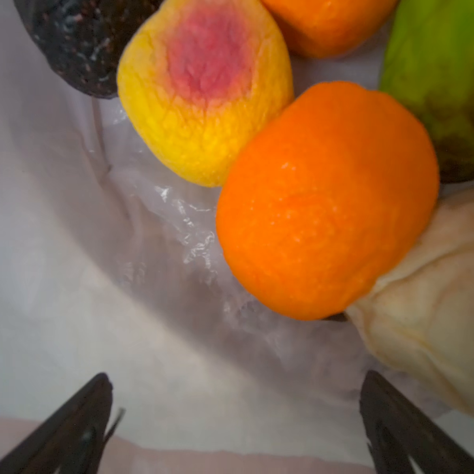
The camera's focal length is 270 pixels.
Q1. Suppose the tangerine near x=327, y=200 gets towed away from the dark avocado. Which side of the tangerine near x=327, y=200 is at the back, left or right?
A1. left

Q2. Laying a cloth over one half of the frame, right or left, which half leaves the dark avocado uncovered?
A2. right

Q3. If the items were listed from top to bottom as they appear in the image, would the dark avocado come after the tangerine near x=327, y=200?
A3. no

